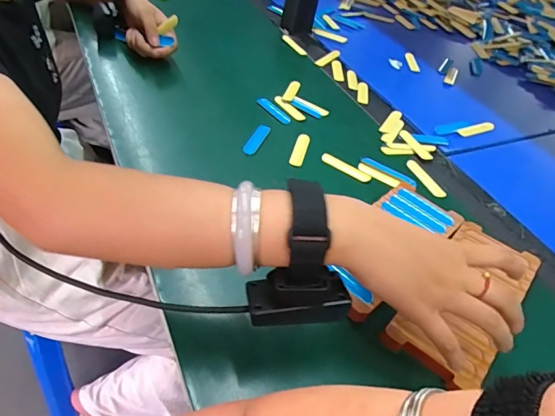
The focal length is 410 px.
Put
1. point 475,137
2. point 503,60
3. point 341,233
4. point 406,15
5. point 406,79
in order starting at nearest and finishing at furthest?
point 341,233
point 475,137
point 406,79
point 503,60
point 406,15

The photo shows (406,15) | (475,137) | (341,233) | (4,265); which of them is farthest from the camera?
(406,15)

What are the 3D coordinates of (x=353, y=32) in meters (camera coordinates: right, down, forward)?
(0.131, -0.311, 0.766)

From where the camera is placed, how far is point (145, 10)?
576 millimetres

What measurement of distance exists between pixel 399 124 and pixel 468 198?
5.52 inches

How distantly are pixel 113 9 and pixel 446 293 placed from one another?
62.3 centimetres

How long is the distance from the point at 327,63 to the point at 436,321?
1.604 feet

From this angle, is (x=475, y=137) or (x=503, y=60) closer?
(x=475, y=137)

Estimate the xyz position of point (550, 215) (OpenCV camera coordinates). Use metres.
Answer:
(0.295, 0.009, 0.487)

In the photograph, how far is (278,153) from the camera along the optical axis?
495 mm

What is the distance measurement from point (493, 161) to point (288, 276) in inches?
15.34

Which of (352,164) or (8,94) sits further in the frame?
(352,164)

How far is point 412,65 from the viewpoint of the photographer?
0.699 m

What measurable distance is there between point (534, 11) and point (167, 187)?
94.9 centimetres

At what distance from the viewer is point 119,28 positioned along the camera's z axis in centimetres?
63.1

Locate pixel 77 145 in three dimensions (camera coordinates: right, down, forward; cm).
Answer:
(-32.5, -10.2, 63.7)

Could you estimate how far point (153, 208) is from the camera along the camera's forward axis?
0.274m

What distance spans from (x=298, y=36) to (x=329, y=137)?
0.279m

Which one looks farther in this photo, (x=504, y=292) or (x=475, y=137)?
(x=475, y=137)

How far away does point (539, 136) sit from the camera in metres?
0.604

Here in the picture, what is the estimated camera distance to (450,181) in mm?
503

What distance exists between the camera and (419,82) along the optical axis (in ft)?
2.182

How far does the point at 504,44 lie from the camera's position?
2.598 ft
